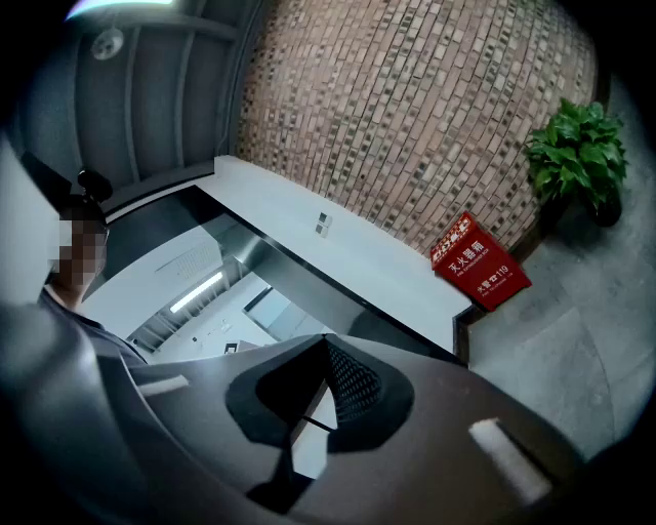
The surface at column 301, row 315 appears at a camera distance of 138.9 in.
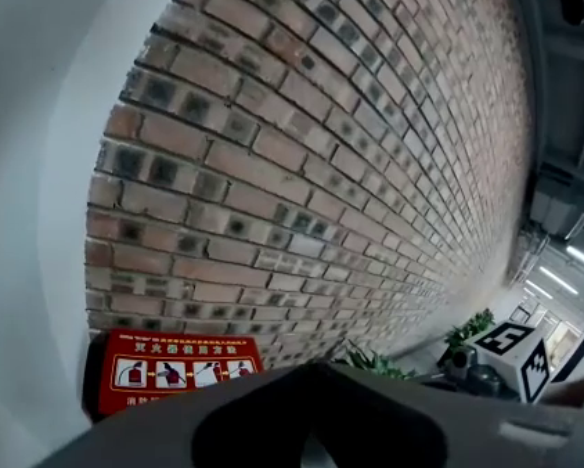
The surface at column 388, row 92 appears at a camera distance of 18.4 in.
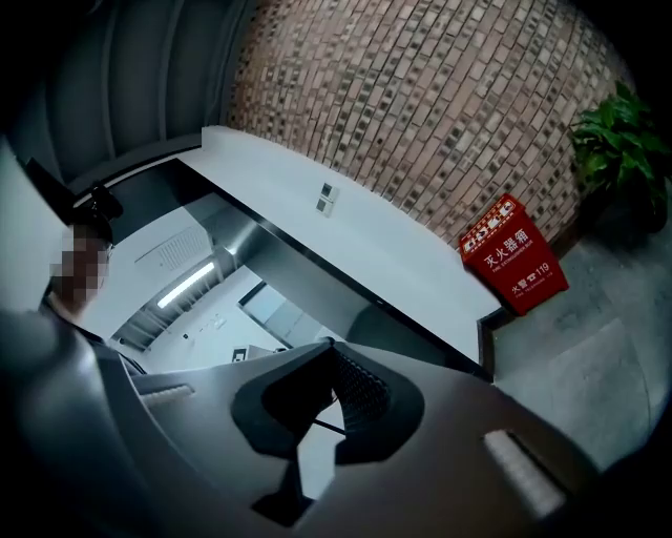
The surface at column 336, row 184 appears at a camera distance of 32.1 in.
